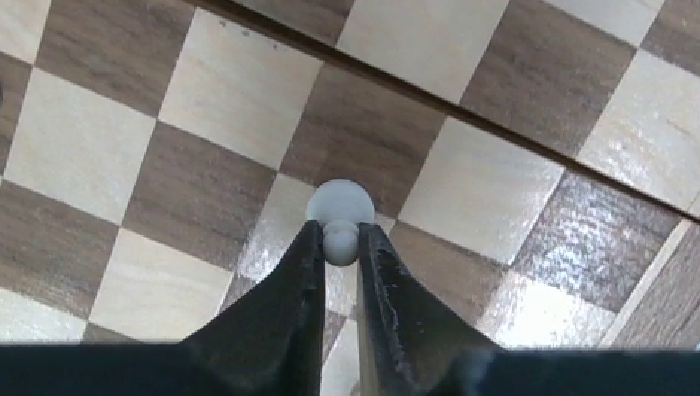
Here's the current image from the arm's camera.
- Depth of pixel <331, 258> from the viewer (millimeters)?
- about 139 mm
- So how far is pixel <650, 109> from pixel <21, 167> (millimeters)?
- about 149 mm
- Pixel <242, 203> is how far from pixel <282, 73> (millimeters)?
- about 33 mm
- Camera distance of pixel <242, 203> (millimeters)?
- about 156 mm
